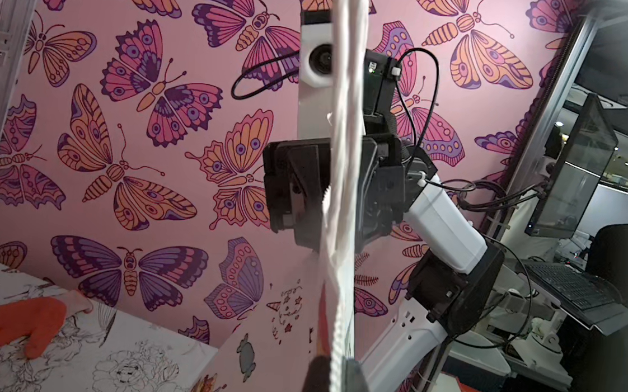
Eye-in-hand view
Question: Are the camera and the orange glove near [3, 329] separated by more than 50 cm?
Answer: yes

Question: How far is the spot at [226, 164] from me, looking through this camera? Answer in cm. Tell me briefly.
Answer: The spot at [226, 164] sits 76.1 cm from the camera.

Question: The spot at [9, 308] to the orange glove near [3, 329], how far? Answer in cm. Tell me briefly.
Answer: The spot at [9, 308] and the orange glove near [3, 329] are 4.3 cm apart.

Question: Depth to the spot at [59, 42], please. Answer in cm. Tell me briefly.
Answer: Looking through the camera, the spot at [59, 42] is about 73.1 cm away.

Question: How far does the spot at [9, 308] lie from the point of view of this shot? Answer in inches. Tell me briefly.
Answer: The distance between the lens and the spot at [9, 308] is 26.8 in.

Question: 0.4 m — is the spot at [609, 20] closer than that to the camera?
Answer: no

